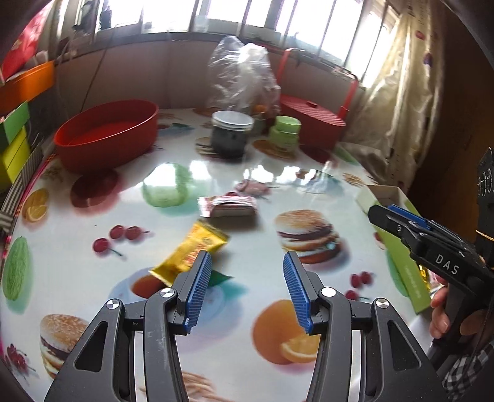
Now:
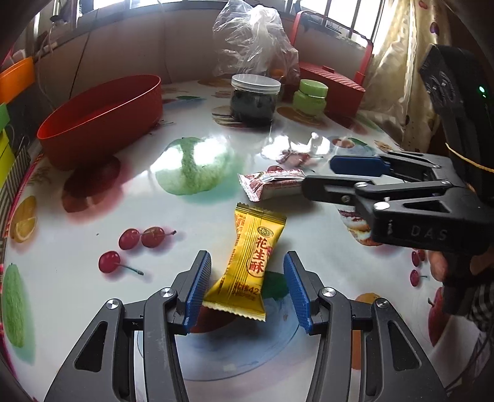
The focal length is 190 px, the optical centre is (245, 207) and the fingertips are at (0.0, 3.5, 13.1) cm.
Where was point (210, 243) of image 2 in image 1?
[170, 242]
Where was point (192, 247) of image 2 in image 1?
[159, 243]
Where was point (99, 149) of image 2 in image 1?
[103, 162]
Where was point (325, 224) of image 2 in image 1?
[266, 242]
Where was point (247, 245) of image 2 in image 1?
[190, 245]
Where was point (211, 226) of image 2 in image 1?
[173, 231]
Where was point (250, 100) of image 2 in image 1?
[227, 135]
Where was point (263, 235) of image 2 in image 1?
[205, 243]
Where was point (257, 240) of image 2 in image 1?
[198, 244]
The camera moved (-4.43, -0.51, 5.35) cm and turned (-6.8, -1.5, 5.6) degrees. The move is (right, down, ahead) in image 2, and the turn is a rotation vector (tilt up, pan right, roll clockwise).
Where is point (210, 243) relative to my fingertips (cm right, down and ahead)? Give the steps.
Match in image 1: (170, 242)
Lens distortion: too large to triangulate
Depth ≈ 13.5 cm
Right of the camera = (x - centre x) · depth / focal length = (210 - 245) · 13.5 / 190 = -2.5 cm
Down from the camera = (y - centre y) · depth / focal length = (243 - 207) · 13.5 / 190 = 2.6 cm
Offset = (right, down, depth) - fingertips = (-2.5, 2.6, 13.5) - (0.0, 3.5, 13.1) = (-2.5, -0.9, 0.4) cm
Would closing now pinch that exact spot? maybe
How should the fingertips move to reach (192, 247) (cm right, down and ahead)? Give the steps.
Match in image 1: (159, 243)
Lens distortion: too large to triangulate
Depth ≈ 13.1 cm
Right of the camera ≈ -3.8 cm
Down from the camera ≈ 2.9 cm
Offset = (right, down, depth) - fingertips = (-3.8, 2.9, 13.1) - (0.0, 3.5, 13.1) = (-3.8, -0.6, 0.0) cm
Would closing now pinch that exact spot? maybe
